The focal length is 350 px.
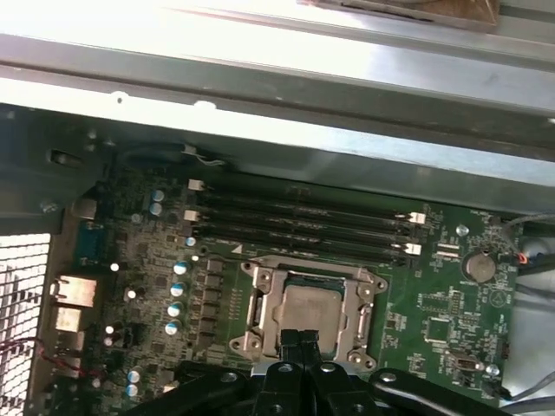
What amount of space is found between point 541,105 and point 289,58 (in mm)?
203

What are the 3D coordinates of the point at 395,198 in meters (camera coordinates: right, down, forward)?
(0.083, -0.010, 0.240)

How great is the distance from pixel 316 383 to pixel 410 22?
277mm

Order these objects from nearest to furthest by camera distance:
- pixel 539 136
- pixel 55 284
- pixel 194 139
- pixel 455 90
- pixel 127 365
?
1. pixel 539 136
2. pixel 194 139
3. pixel 55 284
4. pixel 127 365
5. pixel 455 90

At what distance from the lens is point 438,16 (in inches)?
10.32

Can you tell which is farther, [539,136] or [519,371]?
[519,371]

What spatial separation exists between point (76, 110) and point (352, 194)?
0.602 feet

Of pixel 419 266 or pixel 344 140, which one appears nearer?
pixel 344 140

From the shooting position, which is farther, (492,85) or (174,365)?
(492,85)

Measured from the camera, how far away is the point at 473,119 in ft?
0.300

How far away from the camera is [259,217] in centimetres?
23.9

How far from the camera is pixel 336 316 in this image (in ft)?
0.759

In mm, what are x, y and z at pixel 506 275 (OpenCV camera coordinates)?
(164, 45, 242)

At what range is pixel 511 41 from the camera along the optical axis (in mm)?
270

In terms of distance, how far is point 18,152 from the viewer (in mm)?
132

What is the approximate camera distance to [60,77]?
92mm

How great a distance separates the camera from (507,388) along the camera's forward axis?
25.2 cm

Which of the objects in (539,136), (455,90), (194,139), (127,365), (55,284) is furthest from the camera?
(455,90)

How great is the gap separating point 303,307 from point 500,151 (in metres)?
0.166

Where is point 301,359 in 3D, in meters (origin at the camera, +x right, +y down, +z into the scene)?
(0.009, 0.053, 0.124)

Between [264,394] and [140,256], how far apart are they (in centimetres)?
17.1

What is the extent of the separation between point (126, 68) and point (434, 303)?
237 mm

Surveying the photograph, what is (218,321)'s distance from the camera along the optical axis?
0.239m
